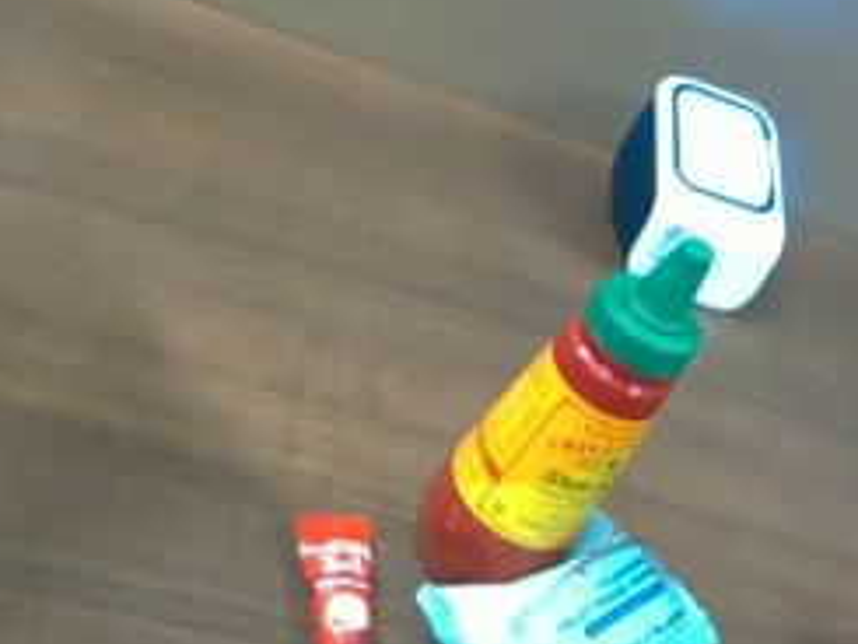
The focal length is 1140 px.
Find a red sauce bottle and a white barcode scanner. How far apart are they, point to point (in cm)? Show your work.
Red sauce bottle: pixel (537, 460), depth ~ 43.1 cm
White barcode scanner: pixel (695, 169), depth ~ 68.3 cm
Difference across the image ~ 20.6 cm
Depth difference = 68.3 - 43.1 = 25.2 cm
Straight-line distance = sqrt(difference across the image**2 + depth difference**2) = sqrt(20.6**2 + 25.2**2) = 32.5 cm
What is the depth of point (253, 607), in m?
0.443
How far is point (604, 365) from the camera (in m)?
0.398
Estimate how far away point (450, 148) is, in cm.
73.4
